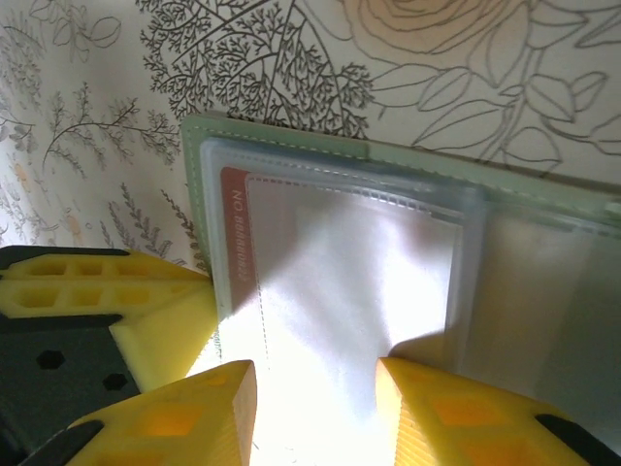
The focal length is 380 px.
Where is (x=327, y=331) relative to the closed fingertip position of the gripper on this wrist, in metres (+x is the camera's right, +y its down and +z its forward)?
(0.003, -0.008, 0.013)

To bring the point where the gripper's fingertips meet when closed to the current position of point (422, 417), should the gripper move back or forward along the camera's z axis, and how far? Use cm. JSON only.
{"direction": "back", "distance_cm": 3.0}

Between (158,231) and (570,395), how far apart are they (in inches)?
5.59

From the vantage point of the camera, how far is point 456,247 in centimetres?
7.7

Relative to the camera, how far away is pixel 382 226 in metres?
0.08

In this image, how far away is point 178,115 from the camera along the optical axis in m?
0.12

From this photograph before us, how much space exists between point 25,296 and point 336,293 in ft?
0.28

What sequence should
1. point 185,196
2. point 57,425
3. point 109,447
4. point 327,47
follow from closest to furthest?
1. point 109,447
2. point 327,47
3. point 57,425
4. point 185,196

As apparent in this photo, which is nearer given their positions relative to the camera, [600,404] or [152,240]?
[600,404]

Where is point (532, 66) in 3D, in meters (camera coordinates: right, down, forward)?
(0.036, -0.027, 0.062)

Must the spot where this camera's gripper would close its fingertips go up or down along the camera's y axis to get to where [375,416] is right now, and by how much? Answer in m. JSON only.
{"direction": "down", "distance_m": 0.018}

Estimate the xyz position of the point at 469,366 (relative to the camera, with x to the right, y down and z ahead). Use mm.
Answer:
(36, 31, 87)

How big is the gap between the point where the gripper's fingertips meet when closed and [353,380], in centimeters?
2.0

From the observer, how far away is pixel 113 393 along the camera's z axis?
10.6 centimetres

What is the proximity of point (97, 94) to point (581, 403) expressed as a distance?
17.5 centimetres

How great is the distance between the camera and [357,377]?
10.7 cm

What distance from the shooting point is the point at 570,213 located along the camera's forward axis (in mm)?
65

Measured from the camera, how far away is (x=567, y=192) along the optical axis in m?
0.07

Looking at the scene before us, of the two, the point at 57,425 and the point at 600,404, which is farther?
the point at 57,425

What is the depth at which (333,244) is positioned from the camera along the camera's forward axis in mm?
94

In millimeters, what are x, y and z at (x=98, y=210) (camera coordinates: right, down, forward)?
(-102, -11, 179)

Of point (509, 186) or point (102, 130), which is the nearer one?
point (509, 186)

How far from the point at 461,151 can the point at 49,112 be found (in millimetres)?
184

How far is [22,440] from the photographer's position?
0.330 feet

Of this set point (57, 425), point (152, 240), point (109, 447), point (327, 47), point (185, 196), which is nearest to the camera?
point (109, 447)

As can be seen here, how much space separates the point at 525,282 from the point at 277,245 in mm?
60

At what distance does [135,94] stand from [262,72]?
6.0cm
